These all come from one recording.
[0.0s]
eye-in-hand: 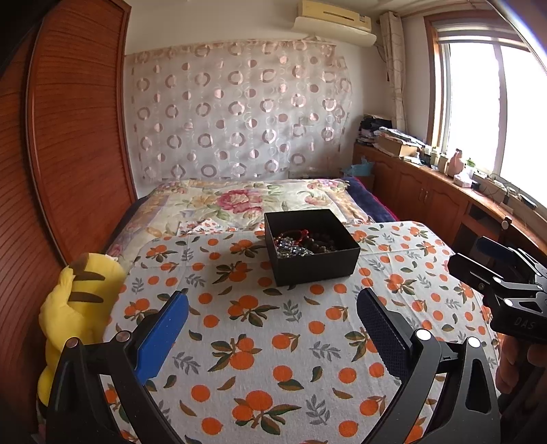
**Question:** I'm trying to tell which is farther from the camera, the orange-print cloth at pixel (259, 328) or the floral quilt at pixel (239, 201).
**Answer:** the floral quilt

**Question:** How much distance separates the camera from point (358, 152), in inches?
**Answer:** 80.9 inches

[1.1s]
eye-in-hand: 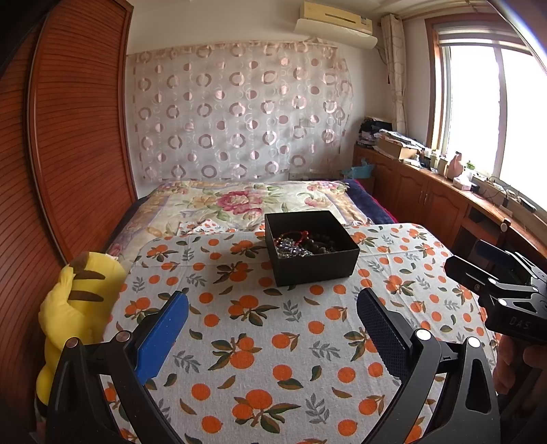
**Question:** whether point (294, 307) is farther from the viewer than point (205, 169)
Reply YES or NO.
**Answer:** NO

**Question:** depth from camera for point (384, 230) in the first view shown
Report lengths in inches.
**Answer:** 17.2 inches

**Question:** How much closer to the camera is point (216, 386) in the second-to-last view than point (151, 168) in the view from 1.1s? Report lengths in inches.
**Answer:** 67.1 inches

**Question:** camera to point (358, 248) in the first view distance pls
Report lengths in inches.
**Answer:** 11.4 inches

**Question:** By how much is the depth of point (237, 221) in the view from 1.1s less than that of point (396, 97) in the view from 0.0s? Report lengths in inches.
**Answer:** 20.1 inches

